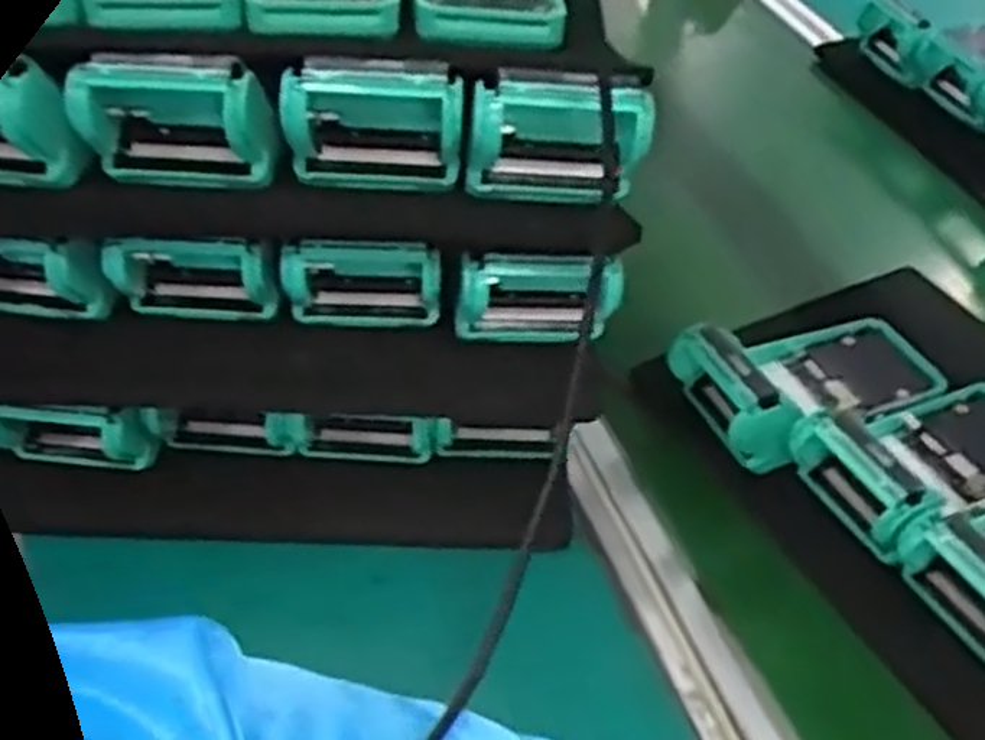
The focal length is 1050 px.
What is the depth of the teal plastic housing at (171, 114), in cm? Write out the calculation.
Edges: (69, 120), (276, 121)
Real size ≈ 9.1 cm
Size in the image = sqrt((276 - 69)^2 + (121 - 120)^2) = 207 px
Depth = focal length * real size / size in the image = 1050 * 9.1 / 207 = 46.2 cm
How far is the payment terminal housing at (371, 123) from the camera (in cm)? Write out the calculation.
Edges: (280, 123), (462, 123)
Real size ≈ 8.1 cm
Size in the image = 462 - 280 = 182 px
Depth = focal length * real size / size in the image = 1050 * 8.1 / 182 = 46.7 cm
